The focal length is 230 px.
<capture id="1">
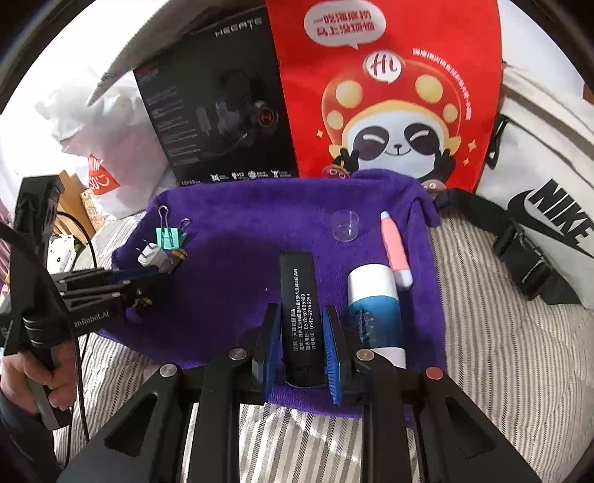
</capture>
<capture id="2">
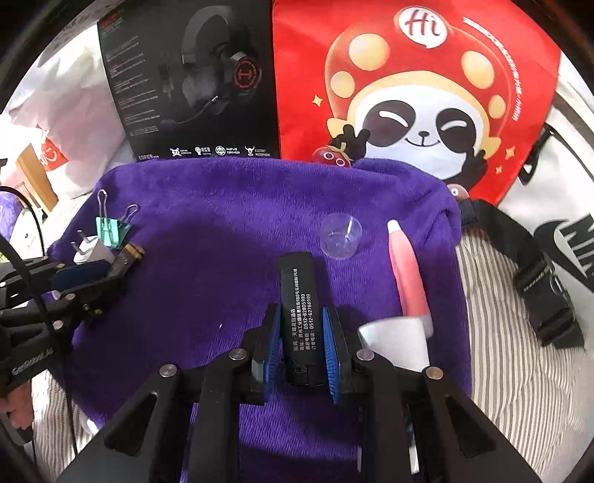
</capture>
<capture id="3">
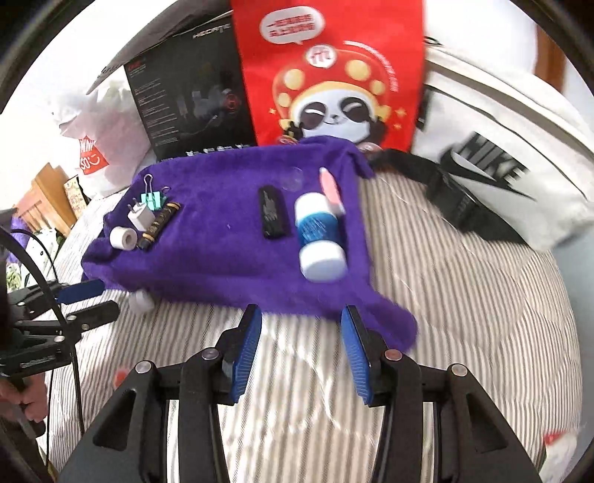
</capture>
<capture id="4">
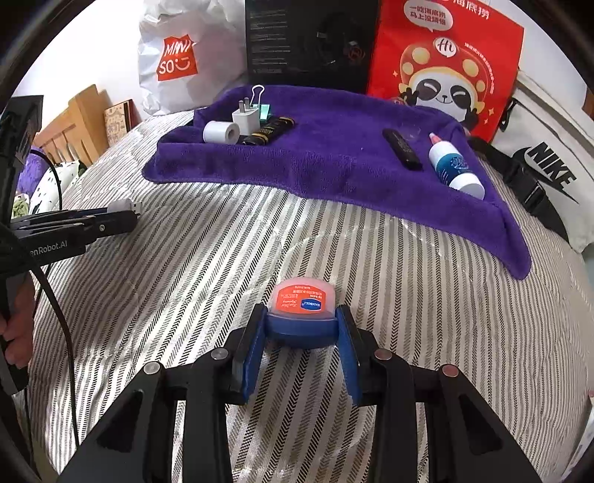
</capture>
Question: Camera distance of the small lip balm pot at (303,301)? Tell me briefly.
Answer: Close to 4.4 inches.

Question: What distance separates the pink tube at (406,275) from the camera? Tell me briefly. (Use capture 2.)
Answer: 5.2 inches from the camera.

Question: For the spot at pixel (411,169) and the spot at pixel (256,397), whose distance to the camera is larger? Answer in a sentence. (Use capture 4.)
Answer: The spot at pixel (411,169) is the more distant one.

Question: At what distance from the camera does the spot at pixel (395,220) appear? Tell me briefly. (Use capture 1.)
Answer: 8.4 inches, roughly.

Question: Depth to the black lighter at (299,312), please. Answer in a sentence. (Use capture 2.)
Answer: The camera is 4.7 inches from the black lighter at (299,312).

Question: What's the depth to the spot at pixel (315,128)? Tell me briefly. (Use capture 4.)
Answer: Looks like 9.9 inches.

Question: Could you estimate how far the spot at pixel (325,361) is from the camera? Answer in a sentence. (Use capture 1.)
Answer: It's about 3.9 inches away.

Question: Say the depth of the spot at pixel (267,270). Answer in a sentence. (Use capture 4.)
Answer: I'd estimate 5.7 inches.

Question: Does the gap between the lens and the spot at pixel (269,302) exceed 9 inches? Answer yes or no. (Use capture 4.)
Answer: No.

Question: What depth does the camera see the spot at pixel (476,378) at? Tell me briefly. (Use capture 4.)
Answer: Maybe 3.8 inches.

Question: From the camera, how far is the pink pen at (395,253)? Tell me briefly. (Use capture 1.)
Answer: Around 7.3 inches.

